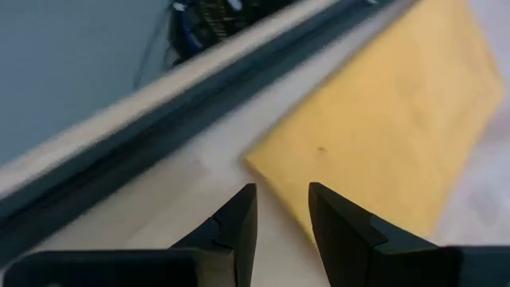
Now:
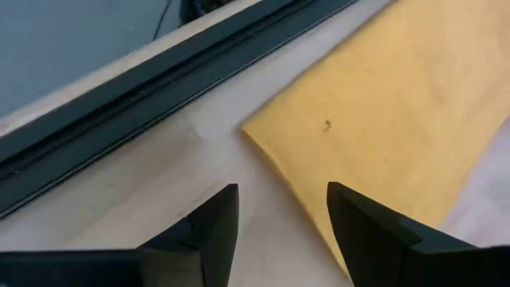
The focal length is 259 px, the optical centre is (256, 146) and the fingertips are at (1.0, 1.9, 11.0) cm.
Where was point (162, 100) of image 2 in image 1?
[168, 138]
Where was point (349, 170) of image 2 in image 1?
[344, 188]
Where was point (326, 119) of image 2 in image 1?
[319, 146]
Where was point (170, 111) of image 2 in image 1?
[177, 147]
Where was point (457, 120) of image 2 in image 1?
[436, 139]
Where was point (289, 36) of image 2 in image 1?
[284, 71]
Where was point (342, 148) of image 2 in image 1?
[335, 171]
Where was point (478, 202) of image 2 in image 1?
[462, 212]
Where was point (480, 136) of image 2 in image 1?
[458, 152]
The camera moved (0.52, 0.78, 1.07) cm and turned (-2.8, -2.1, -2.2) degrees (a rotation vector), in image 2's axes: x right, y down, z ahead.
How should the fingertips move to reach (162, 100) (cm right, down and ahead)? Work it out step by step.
In image 1: (168, 138)
Lens distortion: small
Without the rotation = (168, 138) rotated by (2.8, 2.1, 2.2) degrees = (179, 122)
Parallax in y = 122 − 100 = 22 px
Pixels from centre = 122 − 146 = -24 px
Depth = (focal length × move down − pixels from centre × move ahead) ÷ parallax = (259 × 0.78 − (-24) × 1.07) ÷ 22 = (202.02 − (-25.68)) ÷ 22 = 227.7 ÷ 22 = 10.3 cm
Right of the camera = (x − centre x) × depth ÷ focal length = (162 − 256) × 10.3 ÷ 259 = -3.7 cm
Down from the camera = (y − centre y) × depth ÷ focal length = (100 − 146) × 10.3 ÷ 259 = -1.8 cm
From the fingertips = (right, down, depth) − fingertips = (-3.7, -1.8, 10.3) − (1.0, 1.9, 11.0) = (-4.7, -3.7, -0.7) cm
Between the fingers? no
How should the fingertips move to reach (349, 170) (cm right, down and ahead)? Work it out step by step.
In image 1: (344, 188)
Lens distortion: small
Without the rotation = (344, 188) rotated by (2.8, 2.1, 2.2) degrees = (353, 179)
Parallax in y = 179 − 170 = 9 px, too small to triangulate
Estimated depth ≈ 13.6 cm
Right of the camera = (x − centre x) × depth ÷ focal length = (349 − 256) × 13.6 ÷ 259 = 4.9 cm
Down from the camera = (y − centre y) × depth ÷ focal length = (170 − 146) × 13.6 ÷ 259 = 1.3 cm
From the fingertips = (right, down, depth) − fingertips = (4.9, 1.3, 13.6) − (1.0, 1.9, 11.0) = (3.9, -0.6, 2.6) cm
Between the fingers? no
